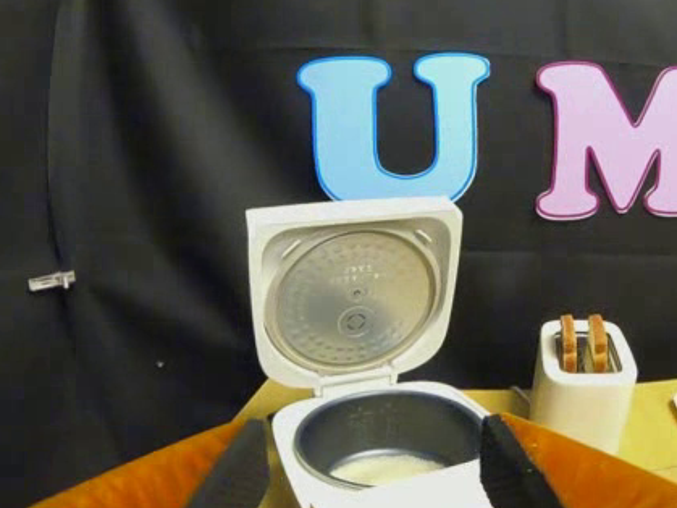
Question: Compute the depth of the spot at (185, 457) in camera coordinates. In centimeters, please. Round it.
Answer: About 12 cm.

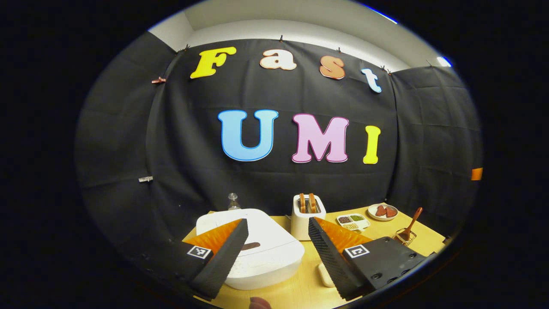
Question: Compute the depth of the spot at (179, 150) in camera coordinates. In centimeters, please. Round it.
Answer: About 66 cm.

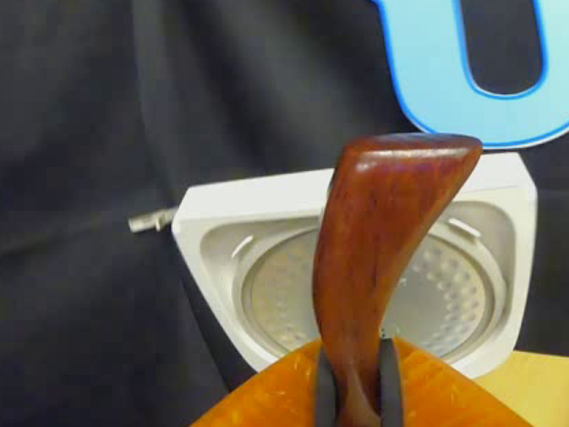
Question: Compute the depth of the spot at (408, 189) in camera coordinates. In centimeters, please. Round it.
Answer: About 9 cm.

